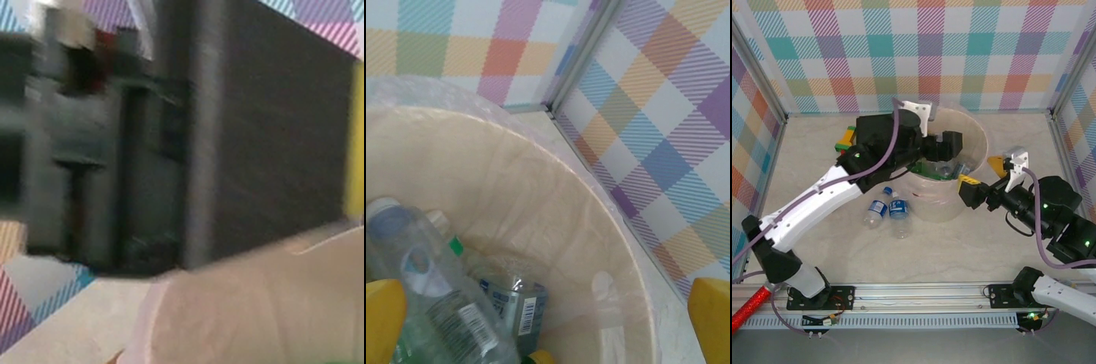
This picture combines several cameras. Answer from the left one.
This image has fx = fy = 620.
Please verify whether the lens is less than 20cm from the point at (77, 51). Yep.
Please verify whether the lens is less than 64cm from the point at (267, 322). Yep.
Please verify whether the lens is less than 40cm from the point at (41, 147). Yep.
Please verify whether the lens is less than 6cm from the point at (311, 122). Nope.
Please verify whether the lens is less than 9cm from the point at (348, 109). Nope.
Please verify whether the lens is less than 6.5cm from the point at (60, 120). Nope.
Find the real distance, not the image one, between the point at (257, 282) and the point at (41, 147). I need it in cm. Between the point at (257, 282) and the point at (41, 147), the distance is 24.6cm.
